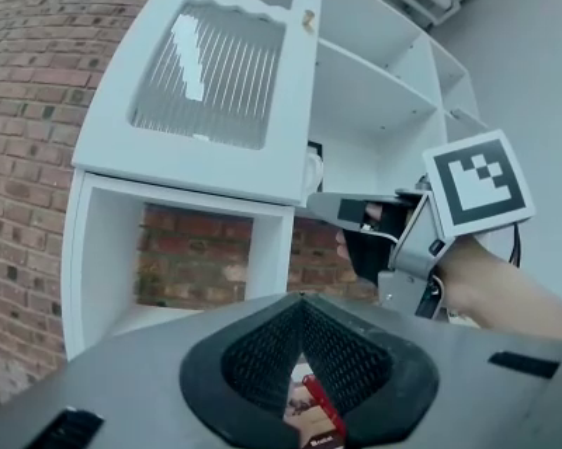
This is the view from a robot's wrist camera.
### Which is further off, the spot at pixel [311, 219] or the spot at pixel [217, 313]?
The spot at pixel [311, 219]

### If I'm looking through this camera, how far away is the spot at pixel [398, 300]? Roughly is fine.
Around 15 cm

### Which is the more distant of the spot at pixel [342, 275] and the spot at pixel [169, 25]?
The spot at pixel [342, 275]

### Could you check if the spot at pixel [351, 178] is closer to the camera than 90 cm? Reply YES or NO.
YES

